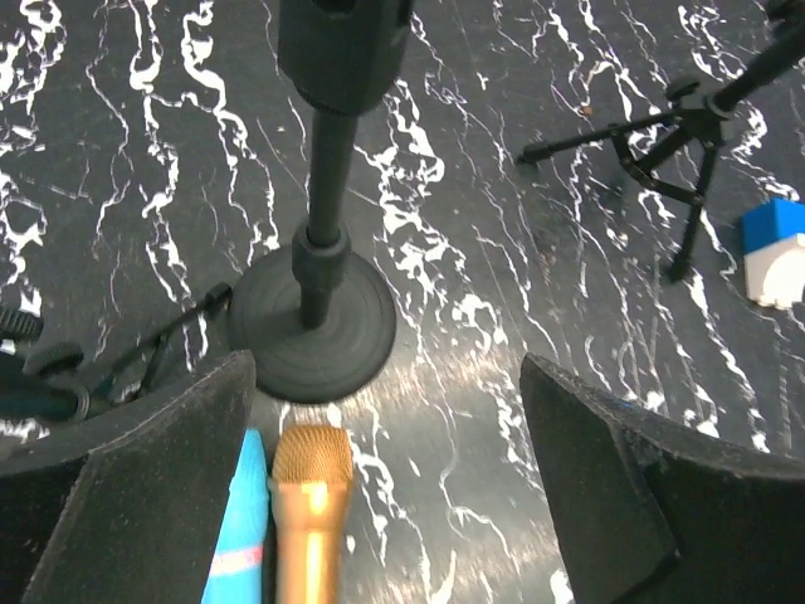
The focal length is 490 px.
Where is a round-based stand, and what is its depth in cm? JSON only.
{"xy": [325, 364], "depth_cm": 30.9}
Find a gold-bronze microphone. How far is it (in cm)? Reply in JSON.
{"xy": [311, 472], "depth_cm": 26.3}
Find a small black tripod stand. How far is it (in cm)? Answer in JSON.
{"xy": [699, 116], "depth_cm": 31.4}
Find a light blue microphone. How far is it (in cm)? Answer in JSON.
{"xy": [235, 571], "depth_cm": 25.2}
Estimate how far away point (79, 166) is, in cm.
33.0
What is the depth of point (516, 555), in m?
0.312
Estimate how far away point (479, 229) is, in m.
0.370
